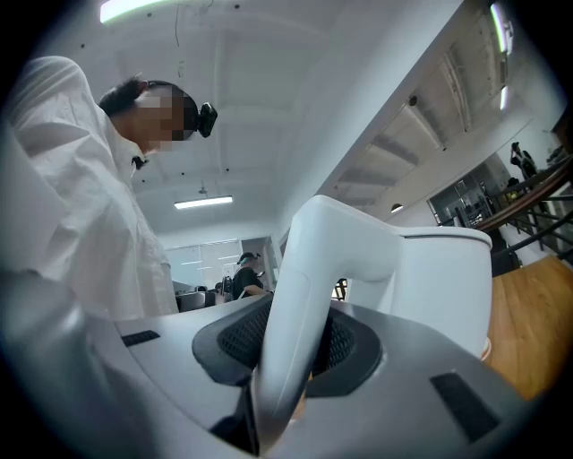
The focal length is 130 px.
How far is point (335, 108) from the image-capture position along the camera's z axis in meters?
1.31

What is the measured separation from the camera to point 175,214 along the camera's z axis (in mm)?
3281

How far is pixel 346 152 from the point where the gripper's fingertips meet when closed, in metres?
1.63

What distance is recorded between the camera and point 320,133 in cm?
167.4

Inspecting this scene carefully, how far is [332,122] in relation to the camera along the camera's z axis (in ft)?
4.62

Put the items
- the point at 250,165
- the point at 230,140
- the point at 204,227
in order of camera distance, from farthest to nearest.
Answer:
the point at 204,227
the point at 250,165
the point at 230,140

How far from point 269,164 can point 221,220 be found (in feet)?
6.65

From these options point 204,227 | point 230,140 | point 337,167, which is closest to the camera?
point 337,167

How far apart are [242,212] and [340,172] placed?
10.059 feet

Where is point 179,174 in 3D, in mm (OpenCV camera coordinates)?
(-2510, -1261, 2555)

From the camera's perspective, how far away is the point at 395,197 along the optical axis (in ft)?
16.80

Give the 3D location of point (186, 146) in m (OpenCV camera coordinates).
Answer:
(-1.977, -1.612, 2.069)

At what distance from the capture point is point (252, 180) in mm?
3491

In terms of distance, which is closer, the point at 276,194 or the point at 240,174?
the point at 240,174

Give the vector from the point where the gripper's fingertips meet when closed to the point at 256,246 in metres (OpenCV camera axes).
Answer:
(-0.917, 0.515, 3.924)

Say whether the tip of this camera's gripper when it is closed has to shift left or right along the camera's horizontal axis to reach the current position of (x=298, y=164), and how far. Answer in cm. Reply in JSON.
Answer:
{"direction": "right", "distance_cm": 22.5}

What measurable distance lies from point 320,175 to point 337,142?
51.7cm

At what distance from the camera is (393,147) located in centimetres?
322.3

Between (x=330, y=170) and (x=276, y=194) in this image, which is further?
(x=276, y=194)

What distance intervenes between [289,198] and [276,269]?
2.06m

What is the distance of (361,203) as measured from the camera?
612.1 centimetres

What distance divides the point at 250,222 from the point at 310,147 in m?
2.65

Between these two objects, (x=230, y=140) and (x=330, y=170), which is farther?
(x=230, y=140)

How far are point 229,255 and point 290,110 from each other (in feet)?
11.70

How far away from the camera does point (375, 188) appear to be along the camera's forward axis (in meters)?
5.10

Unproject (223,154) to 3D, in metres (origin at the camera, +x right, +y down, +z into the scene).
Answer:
(-1.373, -1.592, 2.562)

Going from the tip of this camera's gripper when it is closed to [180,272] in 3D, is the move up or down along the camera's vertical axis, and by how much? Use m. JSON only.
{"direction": "down", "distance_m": 1.071}
